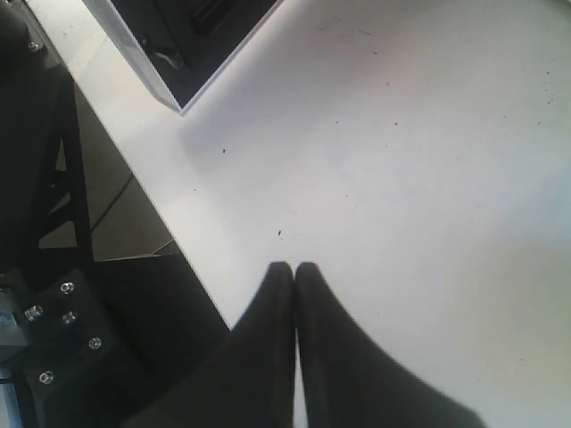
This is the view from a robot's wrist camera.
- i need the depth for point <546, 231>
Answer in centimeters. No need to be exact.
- 35 cm
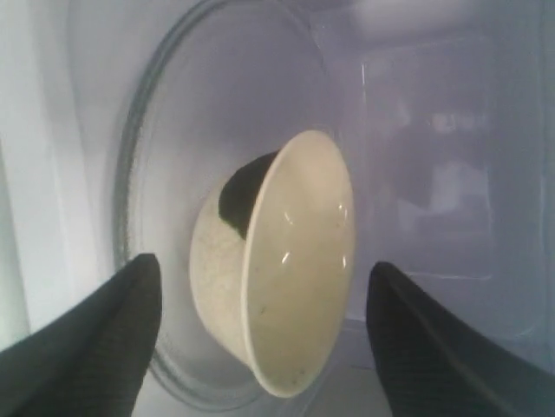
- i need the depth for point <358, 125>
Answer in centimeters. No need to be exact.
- 39 cm
